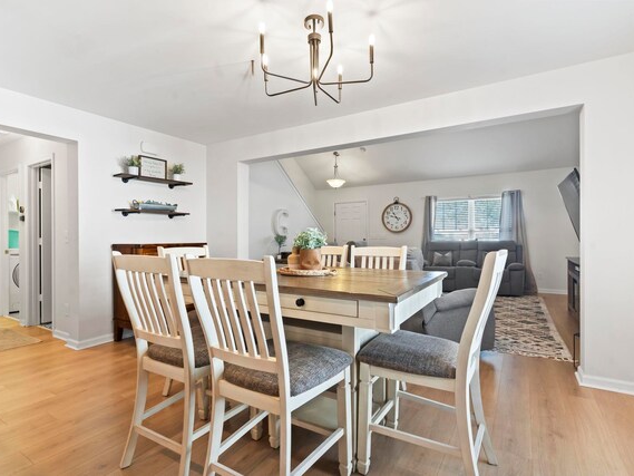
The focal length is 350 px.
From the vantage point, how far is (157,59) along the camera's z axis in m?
2.44

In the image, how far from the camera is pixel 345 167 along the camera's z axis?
7563 millimetres

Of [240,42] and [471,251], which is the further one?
[471,251]

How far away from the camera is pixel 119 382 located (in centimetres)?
253

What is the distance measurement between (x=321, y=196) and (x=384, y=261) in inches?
252

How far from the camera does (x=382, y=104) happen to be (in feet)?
10.8

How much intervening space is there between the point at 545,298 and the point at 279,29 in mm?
6118

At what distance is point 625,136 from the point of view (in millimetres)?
2501

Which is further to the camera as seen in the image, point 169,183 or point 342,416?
point 169,183

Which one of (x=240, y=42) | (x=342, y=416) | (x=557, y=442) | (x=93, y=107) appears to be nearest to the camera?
(x=342, y=416)

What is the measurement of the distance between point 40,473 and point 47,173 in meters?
3.83

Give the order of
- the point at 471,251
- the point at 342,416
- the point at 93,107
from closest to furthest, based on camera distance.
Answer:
the point at 342,416 → the point at 93,107 → the point at 471,251

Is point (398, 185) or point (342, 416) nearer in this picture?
point (342, 416)

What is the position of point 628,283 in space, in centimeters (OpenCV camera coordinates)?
(217, 32, 248)

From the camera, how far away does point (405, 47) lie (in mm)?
2344

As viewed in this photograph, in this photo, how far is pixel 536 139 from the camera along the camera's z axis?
18.7 ft

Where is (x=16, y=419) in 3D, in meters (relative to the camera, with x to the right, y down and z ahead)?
(-1.79, 1.08, 2.00)

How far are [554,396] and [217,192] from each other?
4.02m

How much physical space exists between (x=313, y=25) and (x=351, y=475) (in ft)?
7.38

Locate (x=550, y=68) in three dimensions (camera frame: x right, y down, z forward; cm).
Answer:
(177, -128, 267)

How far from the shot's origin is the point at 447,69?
2654 mm

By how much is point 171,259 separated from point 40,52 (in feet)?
6.94

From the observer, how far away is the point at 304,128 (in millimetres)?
3865
